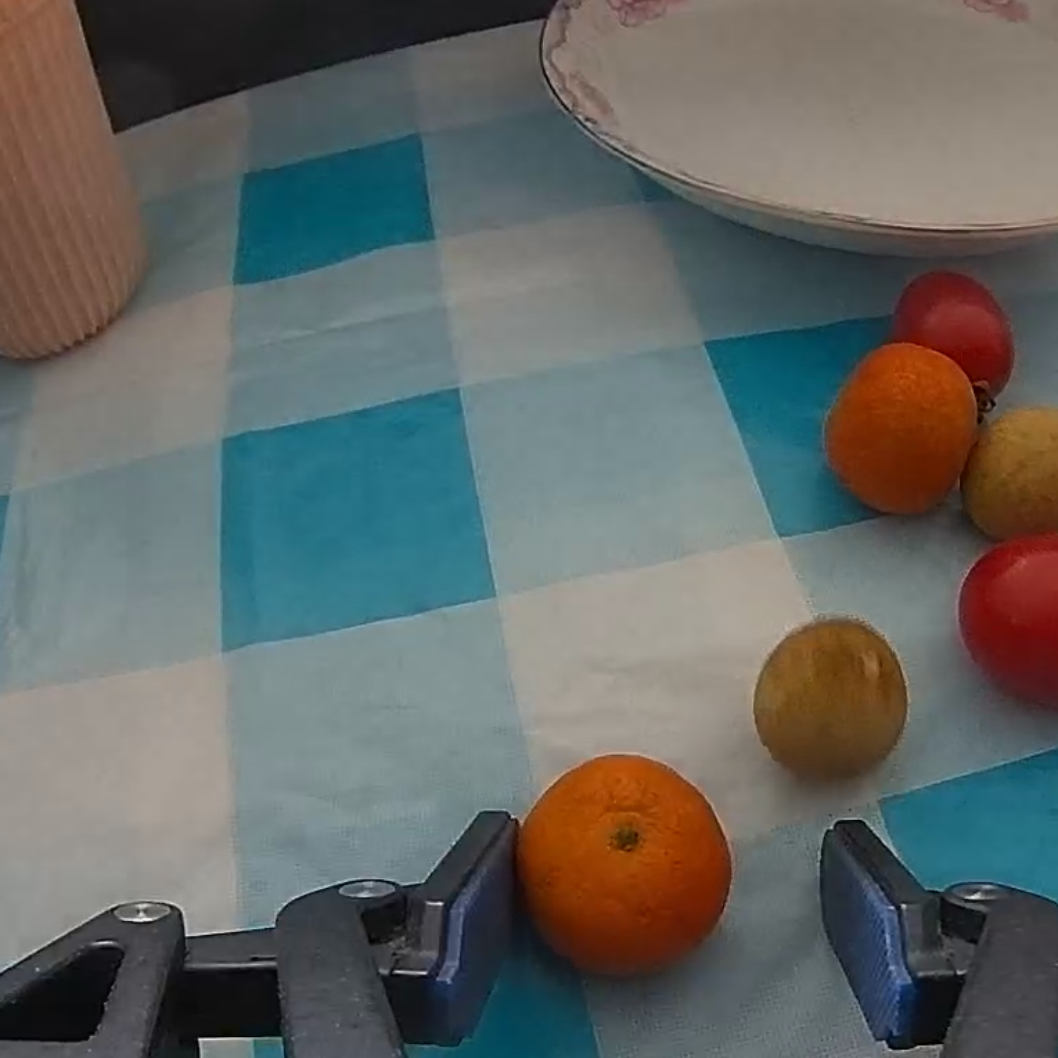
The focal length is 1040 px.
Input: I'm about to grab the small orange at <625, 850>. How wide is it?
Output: About 3.1 cm, judging by the image.
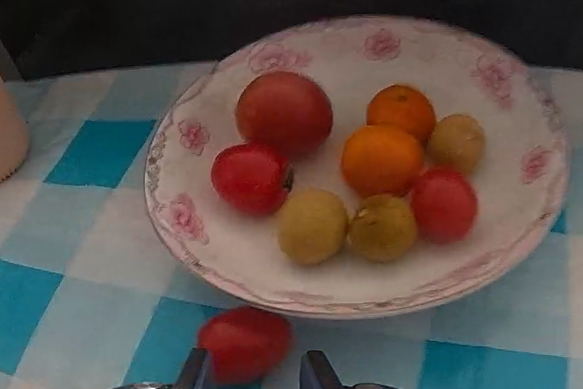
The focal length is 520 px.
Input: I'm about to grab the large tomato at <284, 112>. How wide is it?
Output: About 4.3 cm, judging by the image.
